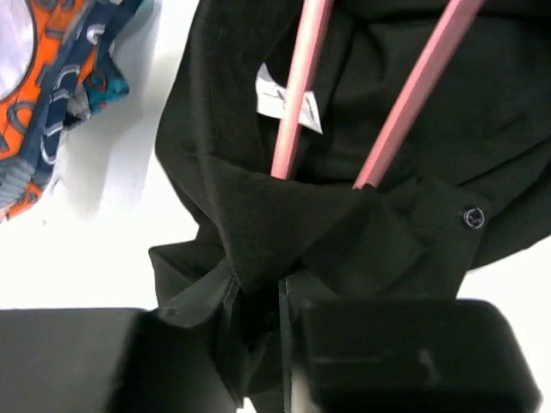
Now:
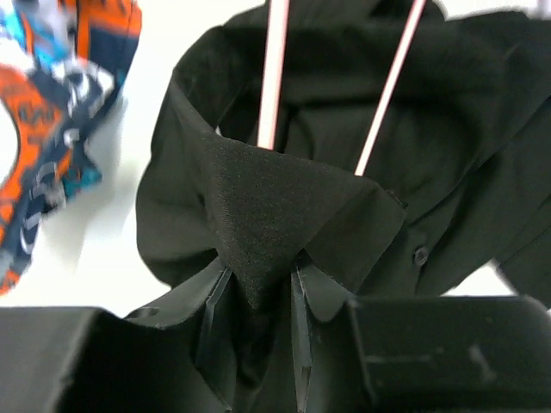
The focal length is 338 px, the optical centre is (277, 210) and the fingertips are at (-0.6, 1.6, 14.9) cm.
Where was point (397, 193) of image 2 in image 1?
[477, 134]
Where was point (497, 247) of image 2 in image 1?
out of view
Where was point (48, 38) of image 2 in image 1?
out of view
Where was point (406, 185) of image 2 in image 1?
[493, 122]
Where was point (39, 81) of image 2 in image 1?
out of view
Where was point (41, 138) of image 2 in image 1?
[62, 33]
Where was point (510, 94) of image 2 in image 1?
out of view
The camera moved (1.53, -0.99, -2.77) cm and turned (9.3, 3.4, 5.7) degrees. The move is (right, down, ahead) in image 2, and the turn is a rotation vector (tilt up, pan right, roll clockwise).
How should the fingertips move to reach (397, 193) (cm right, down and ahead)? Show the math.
In image 1: (477, 134)
Lens distortion: small
Corrected for the turn = (477, 134) rotated by (-9.3, -3.4, -5.7) degrees = (441, 174)
Disparity in x = 441 - 397 = 44 px
Pixels from centre = 441 - 277 = 164 px
Depth = (focal length * move right - pixels from centre * move ahead) / disparity = (338 * 1.53 - 164 * (-2.77)) / 44 = (517.14 - (-454.28)) / 44 = 971.42 / 44 = 22.1 cm
Right of the camera = (x - centre x) * depth / focal length = (397 - 277) * 22.1 / 338 = 7.8 cm
Down from the camera = (y - centre y) * depth / focal length = (193 - 210) * 22.1 / 338 = -1.1 cm
From the fingertips = (right, down, depth) - fingertips = (7.8, -1.1, 22.1) - (-0.6, 1.6, 14.9) = (8.4, -2.7, 7.2) cm
Between the fingers? no
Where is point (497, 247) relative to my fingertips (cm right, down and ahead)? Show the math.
In image 1: out of view, so can't triangulate
Estimated depth ≈ 22.0 cm
Right of the camera ≈ 14.5 cm
Down from the camera ≈ 2.4 cm
From the fingertips = (right, down, depth) - fingertips = (14.5, 2.4, 22.0) - (-0.6, 1.6, 14.9) = (15.1, 0.8, 7.1) cm
Between the fingers? no
